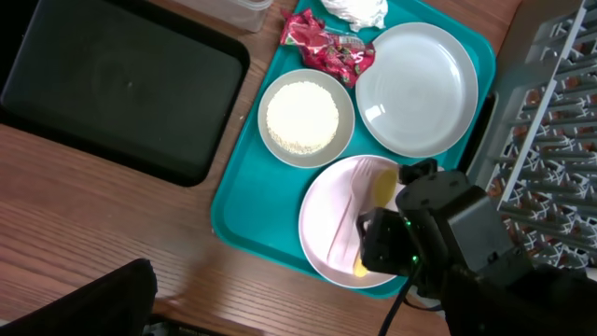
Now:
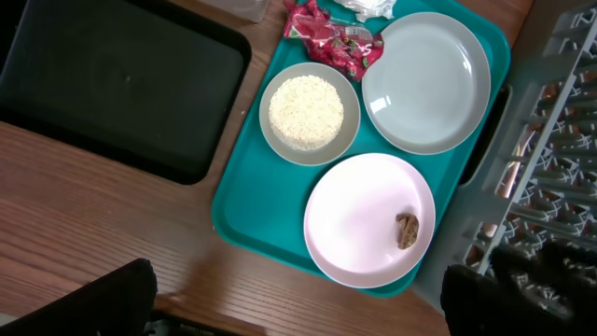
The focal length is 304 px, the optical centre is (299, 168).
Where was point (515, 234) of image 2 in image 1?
[507, 234]
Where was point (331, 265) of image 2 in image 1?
[326, 266]
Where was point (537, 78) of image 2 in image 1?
[521, 84]
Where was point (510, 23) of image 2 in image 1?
[495, 33]
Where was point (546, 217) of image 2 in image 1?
[534, 216]
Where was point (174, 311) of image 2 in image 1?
[173, 314]
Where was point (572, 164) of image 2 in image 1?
[558, 167]
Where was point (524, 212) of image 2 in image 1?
[514, 211]
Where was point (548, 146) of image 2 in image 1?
[535, 148]
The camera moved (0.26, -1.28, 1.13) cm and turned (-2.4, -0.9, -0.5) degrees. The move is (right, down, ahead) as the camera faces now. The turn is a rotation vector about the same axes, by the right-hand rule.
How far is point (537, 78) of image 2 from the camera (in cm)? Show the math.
Match in image 1: (521, 84)
Lens distortion: small
Without the rotation = (521, 84) rotated by (2.4, 0.9, 0.5) degrees = (532, 71)
Parallax in y = 71 - 78 = -7 px, too small to triangulate
Estimated depth ≈ 38.2 cm
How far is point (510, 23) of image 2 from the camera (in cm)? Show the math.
Match in image 1: (495, 33)
Lens distortion: small
Without the rotation = (495, 33) rotated by (2.4, 0.9, 0.5) degrees = (507, 18)
Parallax in y = 18 - 23 = -5 px, too small to triangulate
Estimated depth ≈ 43.6 cm
